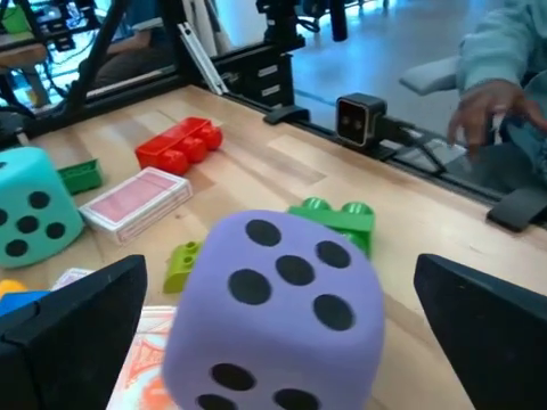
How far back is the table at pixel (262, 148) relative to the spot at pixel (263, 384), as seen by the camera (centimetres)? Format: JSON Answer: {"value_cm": 30.6}
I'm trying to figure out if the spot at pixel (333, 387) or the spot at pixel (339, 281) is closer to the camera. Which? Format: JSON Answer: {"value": "spot at pixel (333, 387)"}
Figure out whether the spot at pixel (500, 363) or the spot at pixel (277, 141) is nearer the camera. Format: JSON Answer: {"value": "spot at pixel (500, 363)"}
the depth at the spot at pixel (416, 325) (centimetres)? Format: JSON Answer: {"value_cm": 22.4}
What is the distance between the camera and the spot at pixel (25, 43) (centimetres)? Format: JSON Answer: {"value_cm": 156.6}
